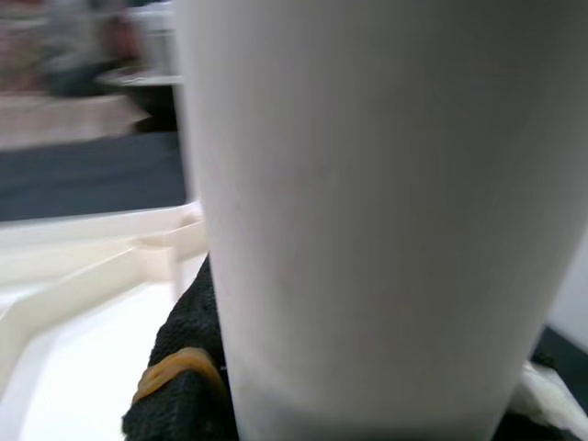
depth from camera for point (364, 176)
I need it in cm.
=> 4 cm
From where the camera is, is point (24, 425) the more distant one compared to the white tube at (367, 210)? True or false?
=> true
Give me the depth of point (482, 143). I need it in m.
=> 0.04 m
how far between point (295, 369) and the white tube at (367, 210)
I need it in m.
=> 0.03 m
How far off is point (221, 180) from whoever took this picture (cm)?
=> 5 cm
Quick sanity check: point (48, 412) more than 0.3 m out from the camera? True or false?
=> false
